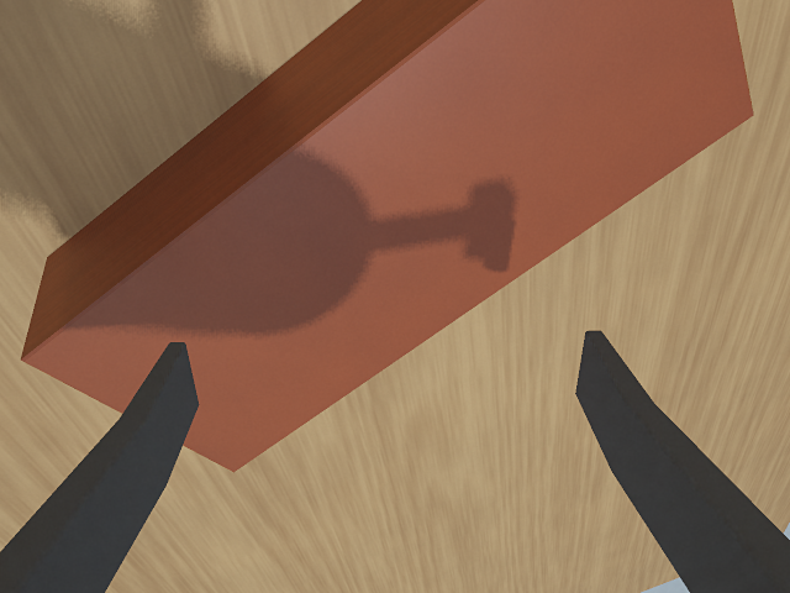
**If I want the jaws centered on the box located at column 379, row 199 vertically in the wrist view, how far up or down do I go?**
up 29 mm

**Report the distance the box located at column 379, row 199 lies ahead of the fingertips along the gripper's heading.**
~44 mm

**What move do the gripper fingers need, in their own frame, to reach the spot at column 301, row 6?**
left 25 mm, up 76 mm, forward 86 mm

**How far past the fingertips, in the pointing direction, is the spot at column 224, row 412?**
~43 mm

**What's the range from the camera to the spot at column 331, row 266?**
~185 mm

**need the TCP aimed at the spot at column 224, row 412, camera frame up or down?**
down

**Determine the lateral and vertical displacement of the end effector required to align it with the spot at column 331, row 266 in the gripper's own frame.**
left 16 mm, up 8 mm

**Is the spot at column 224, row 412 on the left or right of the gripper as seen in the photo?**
left

